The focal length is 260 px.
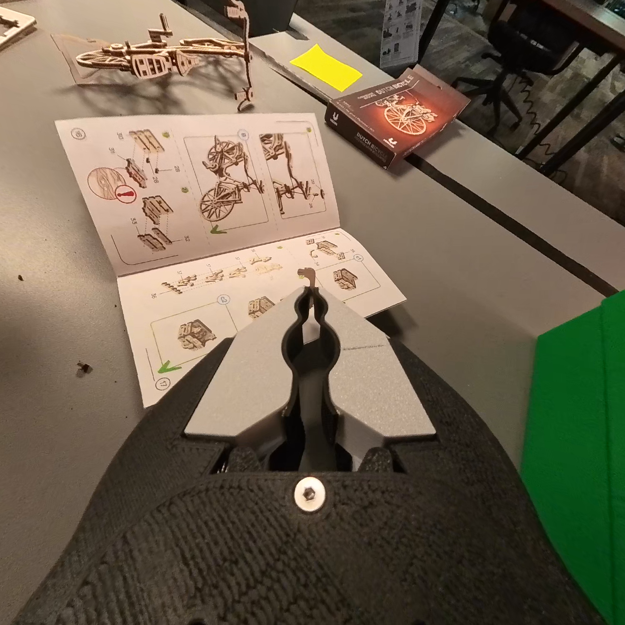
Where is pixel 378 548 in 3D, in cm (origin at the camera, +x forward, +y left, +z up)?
(4.3, -1.1, -3.9)

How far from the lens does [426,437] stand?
6.4 centimetres

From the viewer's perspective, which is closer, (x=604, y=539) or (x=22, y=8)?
(x=604, y=539)

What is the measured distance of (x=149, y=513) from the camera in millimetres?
48

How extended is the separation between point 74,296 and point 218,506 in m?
0.159

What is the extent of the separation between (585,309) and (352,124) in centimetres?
29.7

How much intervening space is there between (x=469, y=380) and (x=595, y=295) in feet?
0.686

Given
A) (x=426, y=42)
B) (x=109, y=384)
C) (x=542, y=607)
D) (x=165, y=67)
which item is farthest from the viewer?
(x=426, y=42)

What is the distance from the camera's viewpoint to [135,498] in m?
0.053

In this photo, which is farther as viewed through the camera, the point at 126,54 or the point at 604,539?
the point at 126,54

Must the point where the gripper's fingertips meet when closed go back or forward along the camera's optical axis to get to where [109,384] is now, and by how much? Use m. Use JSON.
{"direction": "back", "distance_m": 0.020}

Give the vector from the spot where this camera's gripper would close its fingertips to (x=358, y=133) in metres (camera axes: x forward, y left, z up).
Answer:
(0.122, -0.049, 0.174)

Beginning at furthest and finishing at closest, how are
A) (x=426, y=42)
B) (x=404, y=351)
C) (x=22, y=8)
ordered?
(x=426, y=42) > (x=22, y=8) > (x=404, y=351)

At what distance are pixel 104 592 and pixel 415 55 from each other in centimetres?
239.5

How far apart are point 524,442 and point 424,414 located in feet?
0.533

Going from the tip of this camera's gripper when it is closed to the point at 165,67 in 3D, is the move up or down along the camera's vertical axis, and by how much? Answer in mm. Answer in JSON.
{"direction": "up", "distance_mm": 187}

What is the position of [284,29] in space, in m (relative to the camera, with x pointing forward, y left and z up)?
(0.376, 0.040, 0.406)

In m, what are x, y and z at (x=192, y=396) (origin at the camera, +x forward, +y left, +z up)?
(0.074, 0.034, -0.024)

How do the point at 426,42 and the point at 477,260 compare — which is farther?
the point at 426,42

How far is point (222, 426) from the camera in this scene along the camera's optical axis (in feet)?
0.218

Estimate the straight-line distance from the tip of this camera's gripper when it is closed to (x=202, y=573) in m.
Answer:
0.126

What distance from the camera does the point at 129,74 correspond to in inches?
9.73

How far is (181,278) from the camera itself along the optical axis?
0.163 meters

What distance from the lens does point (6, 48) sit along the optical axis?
222mm

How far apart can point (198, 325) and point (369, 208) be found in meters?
0.186

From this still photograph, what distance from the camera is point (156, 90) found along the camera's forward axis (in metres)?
0.246

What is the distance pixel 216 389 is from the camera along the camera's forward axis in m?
0.076
